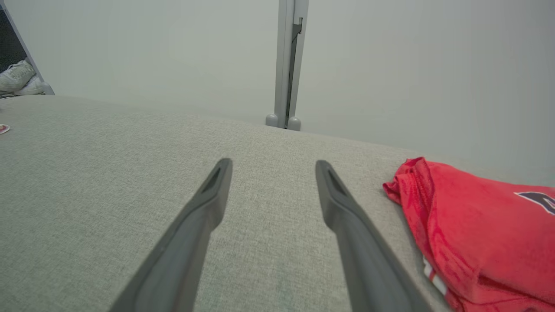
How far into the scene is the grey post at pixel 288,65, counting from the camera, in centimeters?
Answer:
56.9 cm
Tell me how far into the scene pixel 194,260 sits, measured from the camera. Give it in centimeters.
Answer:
6.2 cm
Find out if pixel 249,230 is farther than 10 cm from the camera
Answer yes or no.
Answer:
yes
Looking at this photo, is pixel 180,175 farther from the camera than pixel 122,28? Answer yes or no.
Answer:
no
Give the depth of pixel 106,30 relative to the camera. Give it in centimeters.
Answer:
63.1 cm
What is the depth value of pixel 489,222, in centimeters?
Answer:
17.1 cm
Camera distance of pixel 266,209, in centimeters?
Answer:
20.8 cm
